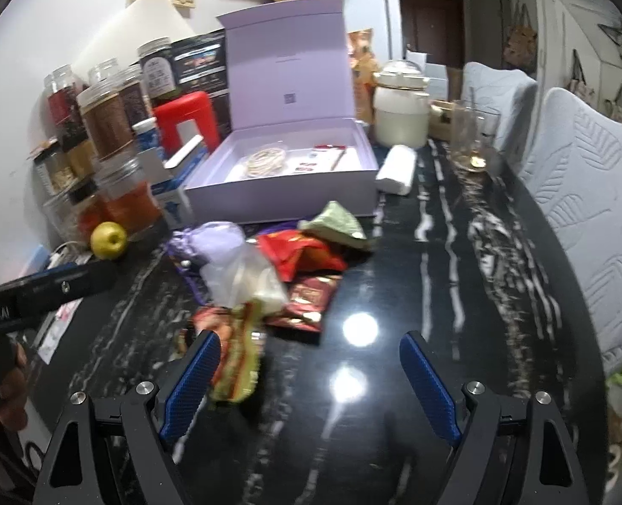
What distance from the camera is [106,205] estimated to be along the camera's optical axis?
0.279m

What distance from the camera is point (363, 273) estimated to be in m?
0.235

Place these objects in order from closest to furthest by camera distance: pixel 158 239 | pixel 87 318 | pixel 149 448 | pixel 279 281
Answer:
pixel 149 448 → pixel 279 281 → pixel 87 318 → pixel 158 239

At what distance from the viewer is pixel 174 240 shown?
0.247 m

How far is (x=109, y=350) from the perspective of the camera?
0.190 metres

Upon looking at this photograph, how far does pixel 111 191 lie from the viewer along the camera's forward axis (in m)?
0.261

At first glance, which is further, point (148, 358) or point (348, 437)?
point (148, 358)

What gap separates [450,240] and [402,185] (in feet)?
0.324

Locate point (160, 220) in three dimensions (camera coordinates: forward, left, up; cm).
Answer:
(32.9, 21.5, 4.8)

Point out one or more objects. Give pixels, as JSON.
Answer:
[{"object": "clear bag", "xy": [244, 280]}]

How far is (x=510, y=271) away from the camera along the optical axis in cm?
21.2

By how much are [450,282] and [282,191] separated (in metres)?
0.194

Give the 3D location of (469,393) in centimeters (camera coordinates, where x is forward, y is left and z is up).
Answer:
(6.6, -5.3, -4.6)

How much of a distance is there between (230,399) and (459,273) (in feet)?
0.716

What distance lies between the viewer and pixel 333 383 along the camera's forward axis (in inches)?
6.47

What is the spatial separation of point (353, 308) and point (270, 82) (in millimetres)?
410

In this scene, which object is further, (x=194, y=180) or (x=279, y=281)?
(x=194, y=180)

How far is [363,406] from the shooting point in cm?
15.0
